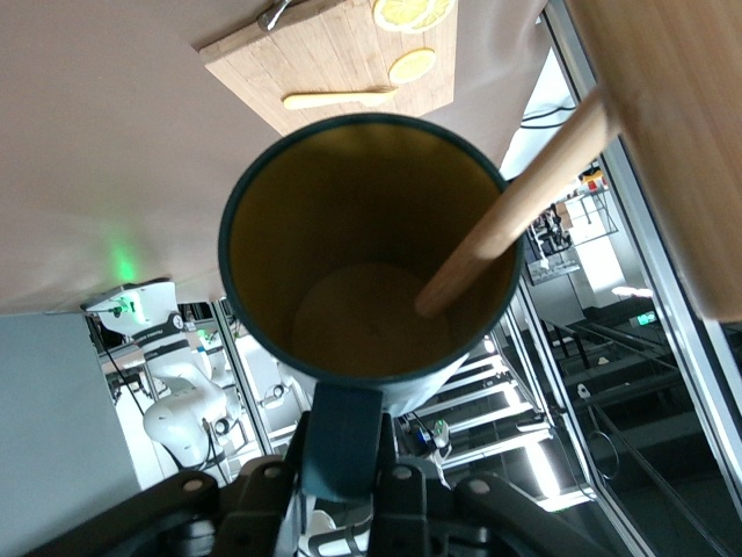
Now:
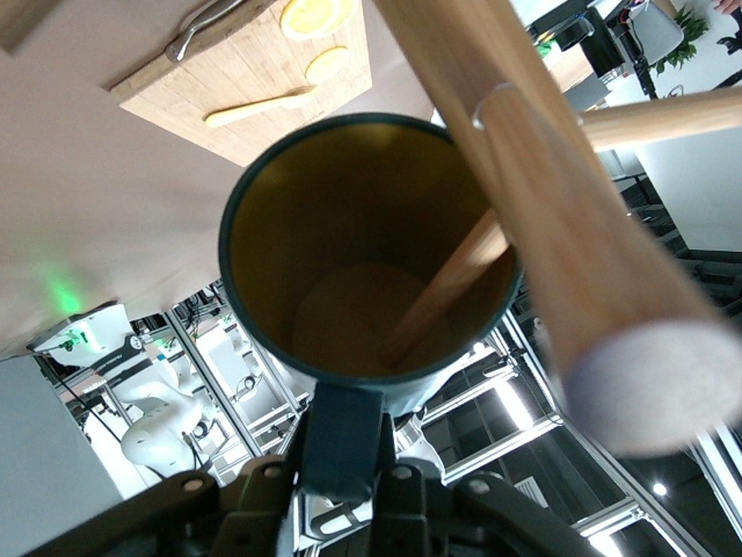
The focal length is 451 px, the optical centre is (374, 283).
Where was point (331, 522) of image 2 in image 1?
[330, 544]
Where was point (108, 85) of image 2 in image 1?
[198, 45]
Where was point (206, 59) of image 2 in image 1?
[295, 34]
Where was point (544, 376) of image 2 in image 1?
[582, 443]
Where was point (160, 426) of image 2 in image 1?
[183, 407]
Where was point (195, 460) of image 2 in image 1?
[209, 449]
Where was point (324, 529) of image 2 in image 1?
[321, 550]
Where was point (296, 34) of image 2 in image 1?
[387, 23]
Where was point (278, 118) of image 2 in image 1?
hidden
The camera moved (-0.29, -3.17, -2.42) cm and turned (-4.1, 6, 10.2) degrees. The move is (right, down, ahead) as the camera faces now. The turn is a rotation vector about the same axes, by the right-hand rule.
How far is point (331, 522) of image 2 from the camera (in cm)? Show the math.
In image 1: (330, 544)
Lens distortion: small
Corrected for the turn = (330, 544) rotated by (4.1, -6, -10.2) degrees = (328, 513)
Parallax in y = 513 − 522 = -9 px, too small to triangulate
Depth by eye ≈ 102.2 cm
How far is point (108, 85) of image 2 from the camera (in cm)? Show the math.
In image 1: (198, 45)
Lens distortion: small
Corrected for the turn = (198, 45) rotated by (4.1, -6, -10.2) degrees = (85, 31)
Parallax in y = 31 − 85 = -54 px
Pixels from centre = 31 − 283 = -252 px
Depth = (focal length × move down − pixels from centre × move ahead) ÷ parallax = (451 × (-3.17) − (-252) × (-2.42)) ÷ (-54) = (-1429.67 − 609.84) ÷ (-54) = -2039.51 ÷ (-54) = 37.8 cm
